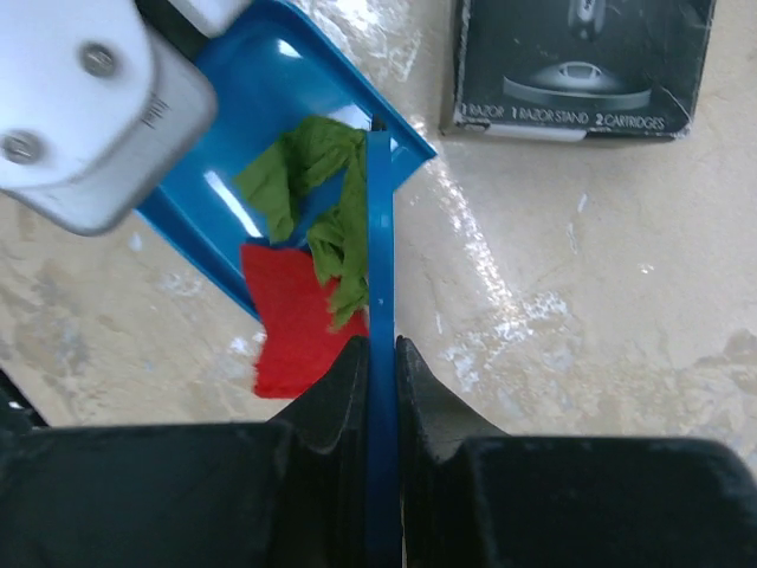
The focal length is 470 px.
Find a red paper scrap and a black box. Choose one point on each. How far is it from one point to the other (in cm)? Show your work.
Red paper scrap: pixel (291, 326), depth ≈ 24.0 cm
Black box: pixel (580, 59), depth ≈ 18.0 cm
Difference across the image ≈ 16.5 cm
Depth difference = 24.0 − 18.0 = 6.0 cm
Distance = √(difference across the image² + depth difference²) = √(16.5² + 6.0²) = 17.6 cm
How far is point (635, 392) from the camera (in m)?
0.272
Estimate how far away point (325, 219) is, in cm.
23.3
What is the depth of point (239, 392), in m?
0.266
